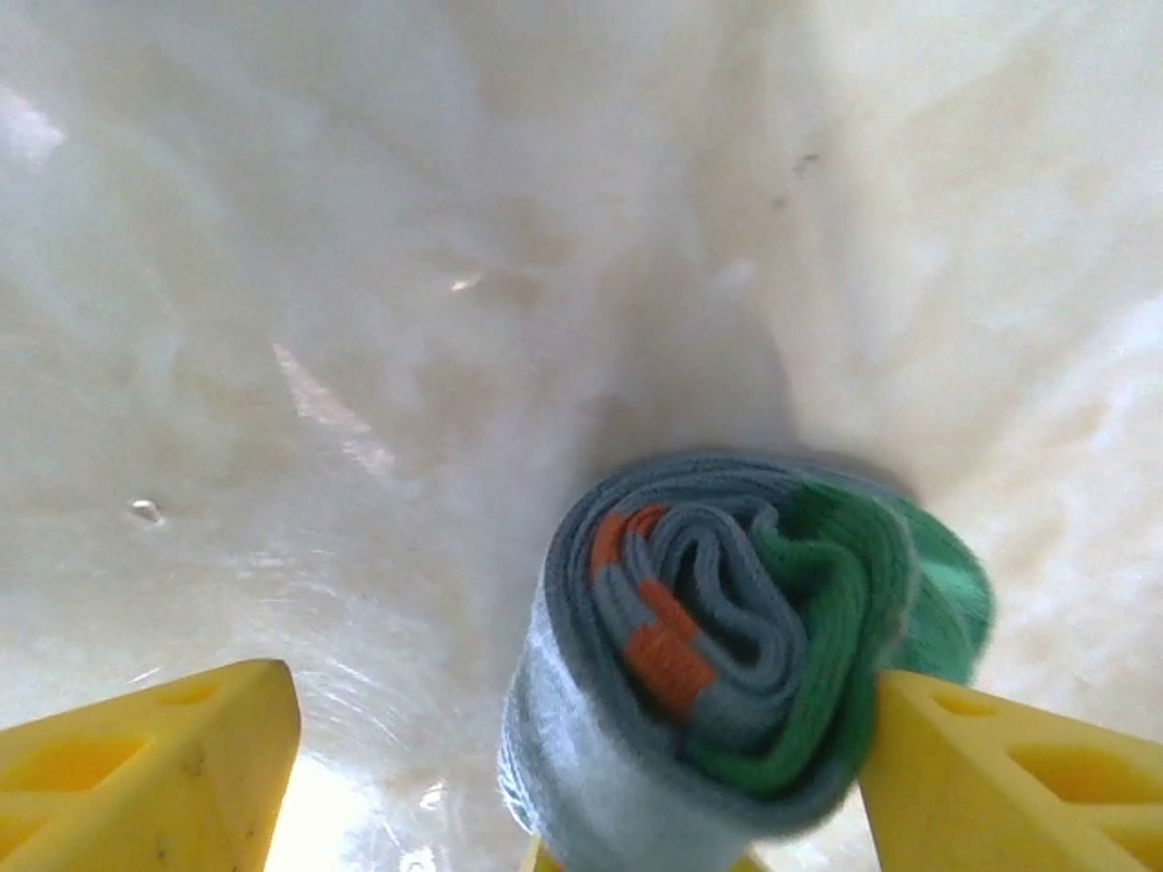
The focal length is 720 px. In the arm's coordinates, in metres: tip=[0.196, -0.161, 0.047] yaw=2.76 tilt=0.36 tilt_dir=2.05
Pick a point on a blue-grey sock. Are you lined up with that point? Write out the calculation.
Blue-grey sock: at (709, 636)
Where the gripper would land: (568, 680)
Gap right in the image ≈ 0.021 m
Gap up in the image ≈ 0.002 m
Image right, in the arm's axes = (cos(yaw), sin(yaw)) = (cos(2.76), sin(2.76)) = (-0.928, 0.372)
Image up, in the arm's axes = (-sin(yaw), cos(yaw)) = (-0.372, -0.928)
Move = gap right × image right + gap up × image up = 0.021 × (-0.928, 0.372) + 0.002 × (-0.372, -0.928) = (-0.020, 0.006) m
Goal = tip + move = (0.196, -0.161) + (-0.020, 0.006) = (0.176, -0.155) m
Distance to move = √((-0.020)² + 0.006²) = 0.021 m
Lined up (within 0.02 m)? 0.021 ≥ 0.02, so no
